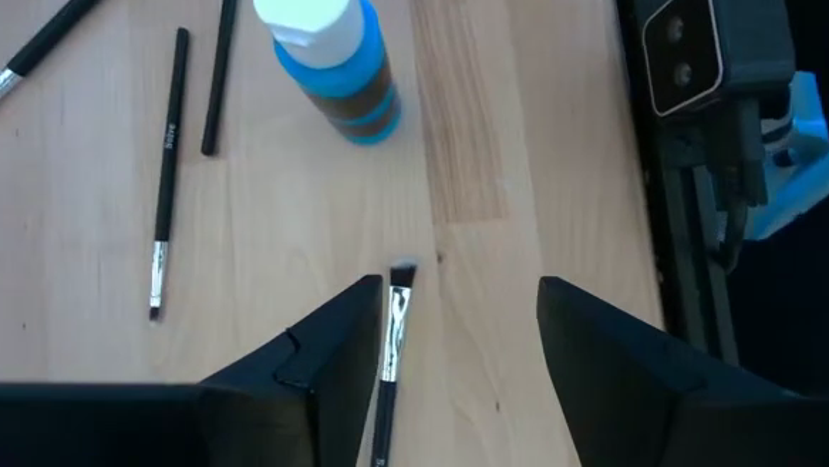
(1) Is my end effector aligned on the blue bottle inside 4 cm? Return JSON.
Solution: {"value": false}
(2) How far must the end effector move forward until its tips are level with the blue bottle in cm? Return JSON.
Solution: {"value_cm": 3}
